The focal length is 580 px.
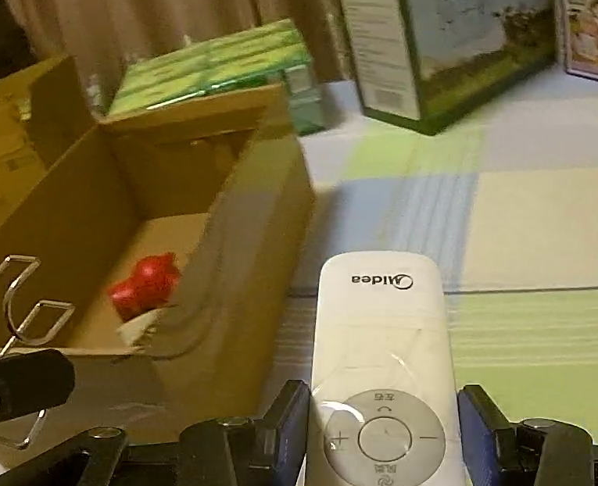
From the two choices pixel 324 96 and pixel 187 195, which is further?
pixel 324 96

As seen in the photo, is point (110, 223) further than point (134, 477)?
Yes

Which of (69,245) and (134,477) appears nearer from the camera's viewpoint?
(134,477)

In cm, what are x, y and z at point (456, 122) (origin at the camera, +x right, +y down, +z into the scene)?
(18.0, -14.2, 65.6)

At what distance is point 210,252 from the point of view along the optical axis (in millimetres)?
346

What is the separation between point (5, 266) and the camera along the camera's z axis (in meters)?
0.435

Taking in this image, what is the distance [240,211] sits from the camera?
1.307ft

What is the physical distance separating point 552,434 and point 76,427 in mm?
307

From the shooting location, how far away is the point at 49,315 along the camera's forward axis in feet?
1.596

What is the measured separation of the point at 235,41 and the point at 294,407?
0.773 m

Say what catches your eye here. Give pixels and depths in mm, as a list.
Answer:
- white Midea remote (382, 397): 140 mm
- rack (23, 311): 456 mm

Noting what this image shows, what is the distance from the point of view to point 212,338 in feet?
1.104

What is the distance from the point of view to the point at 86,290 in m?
0.543

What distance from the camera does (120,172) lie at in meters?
0.615

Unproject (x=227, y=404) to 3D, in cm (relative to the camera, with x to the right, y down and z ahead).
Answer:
(-4.5, 9.8, 34.8)

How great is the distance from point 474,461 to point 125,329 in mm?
367

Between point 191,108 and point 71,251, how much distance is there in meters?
0.177

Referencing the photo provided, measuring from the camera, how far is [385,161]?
0.620 metres
